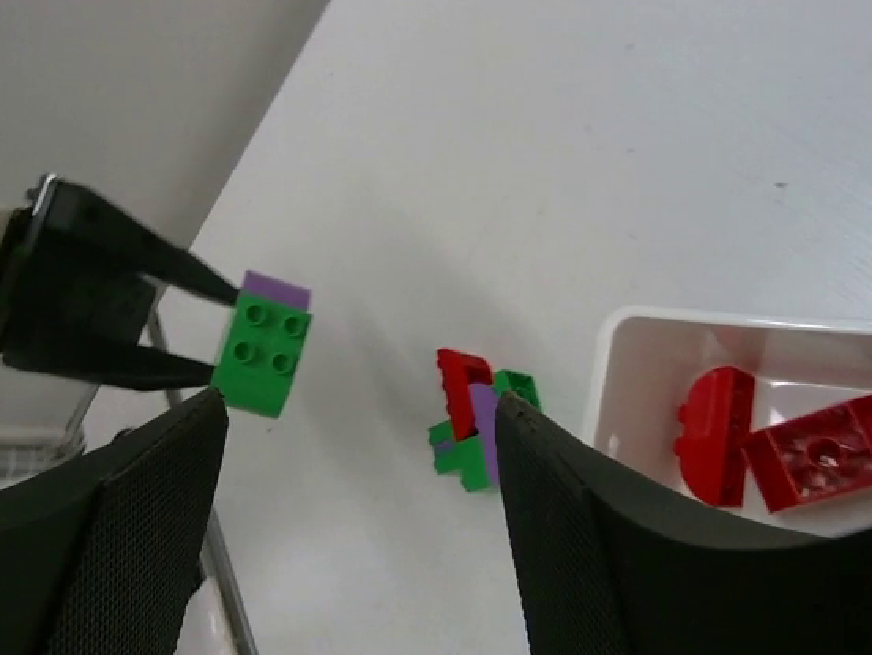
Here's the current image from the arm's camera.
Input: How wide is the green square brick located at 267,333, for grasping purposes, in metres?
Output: My estimate is 0.03 m.
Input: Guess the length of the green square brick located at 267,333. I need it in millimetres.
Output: About 46 mm.
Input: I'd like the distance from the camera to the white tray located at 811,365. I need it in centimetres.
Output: The camera is 25 cm from the white tray located at 811,365.
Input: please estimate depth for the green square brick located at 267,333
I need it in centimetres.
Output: The depth is 26 cm.
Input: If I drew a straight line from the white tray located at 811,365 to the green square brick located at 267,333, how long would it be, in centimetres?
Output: Approximately 23 cm.
